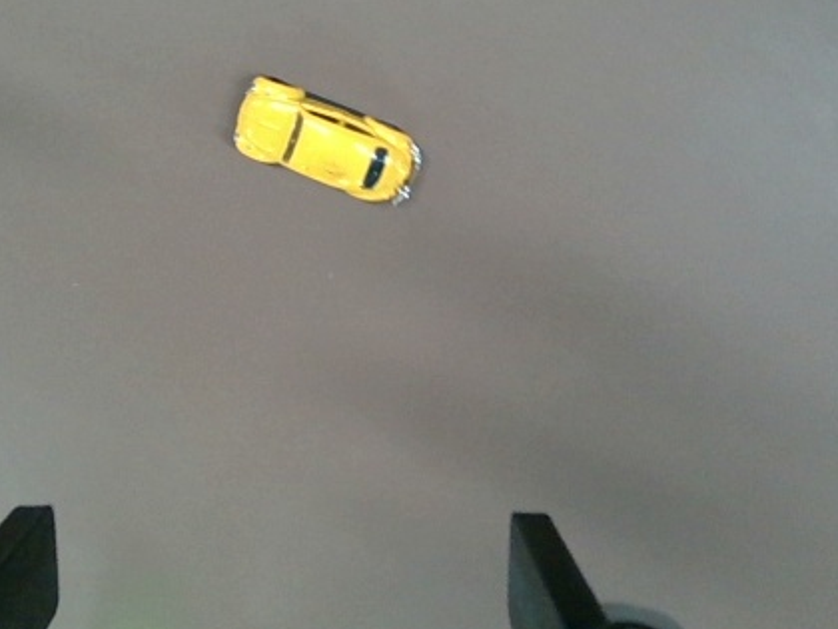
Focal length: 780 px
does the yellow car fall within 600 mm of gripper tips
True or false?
True
